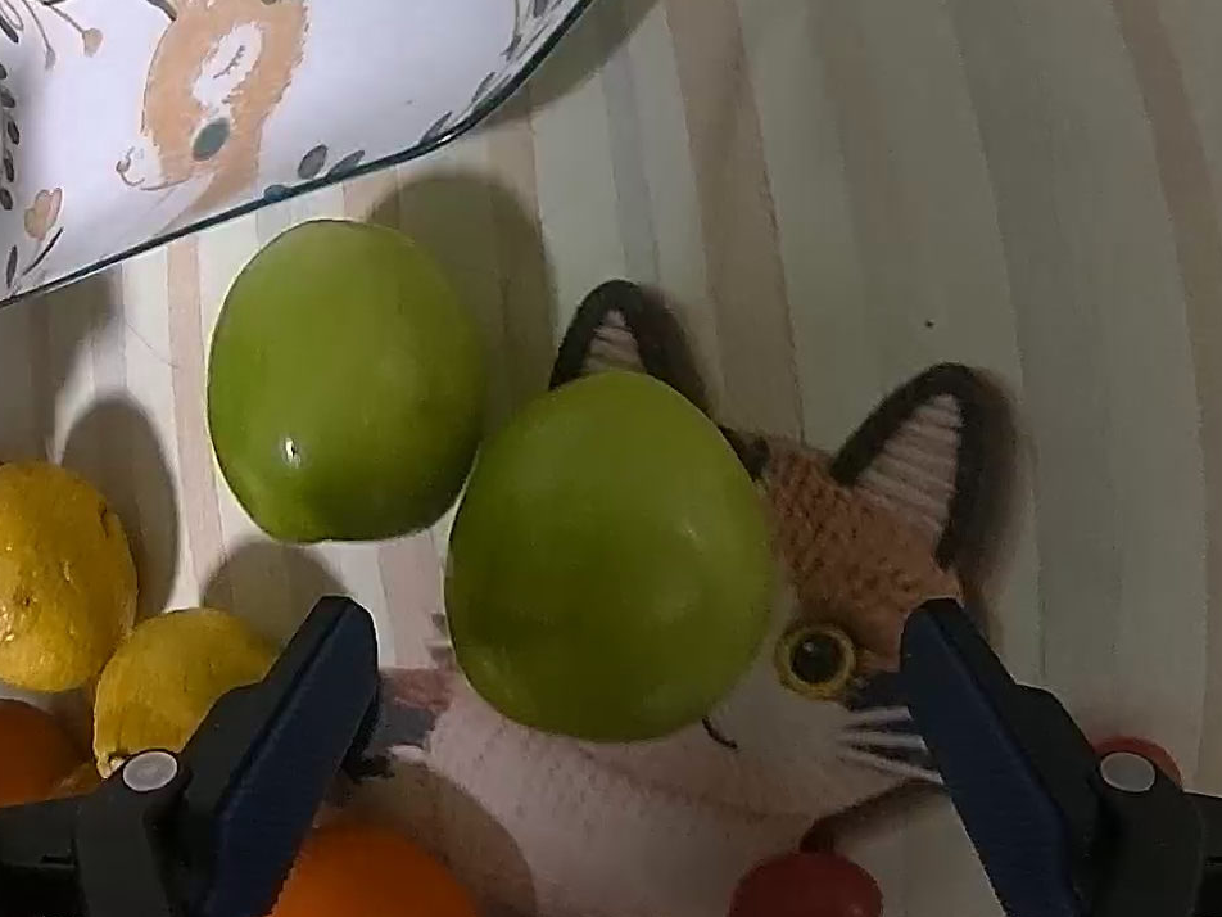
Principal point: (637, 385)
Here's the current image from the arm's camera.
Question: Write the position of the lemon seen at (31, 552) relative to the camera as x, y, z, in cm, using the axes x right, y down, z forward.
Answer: (-14.7, 3.8, 14.9)

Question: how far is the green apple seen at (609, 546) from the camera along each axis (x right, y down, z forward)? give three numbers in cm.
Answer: (-0.4, 2.1, 11.3)

